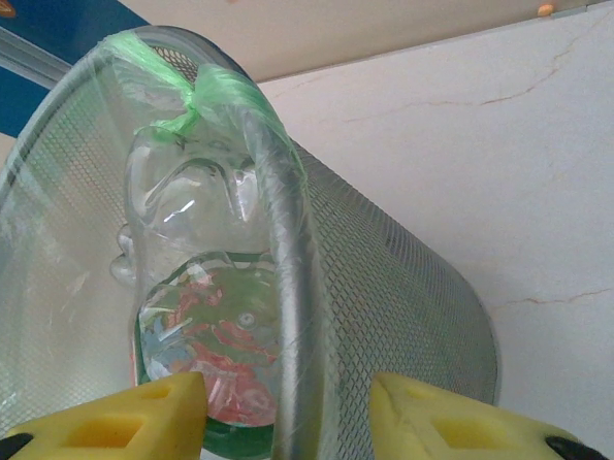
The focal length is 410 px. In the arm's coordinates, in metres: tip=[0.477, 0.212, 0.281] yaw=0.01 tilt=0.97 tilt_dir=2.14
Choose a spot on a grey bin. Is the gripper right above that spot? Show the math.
Grey bin: at (49, 232)
Going straight down, the gripper lands at: (512, 382)
Error right in the picture ≈ -0.197 m
Error up in the picture ≈ 0.087 m
Picture right, in the arm's axes = (cos(yaw), sin(yaw)) = (cos(0.01), sin(0.01)) = (1.000, 0.010)
Picture up, in the arm's axes = (-sin(yaw), cos(yaw)) = (-0.010, 1.000)
Move = error right × picture right + error up × picture up = -0.197 × (1.000, 0.010) + 0.087 × (-0.010, 1.000) = (-0.198, 0.085) m
Target = tip + move = (0.477, 0.212) + (-0.198, 0.085) = (0.279, 0.297) m
Distance to move = √((-0.198)² + 0.085²) = 0.215 m
Lined up (within 0.02 m)? 0.215 ≥ 0.02, so no
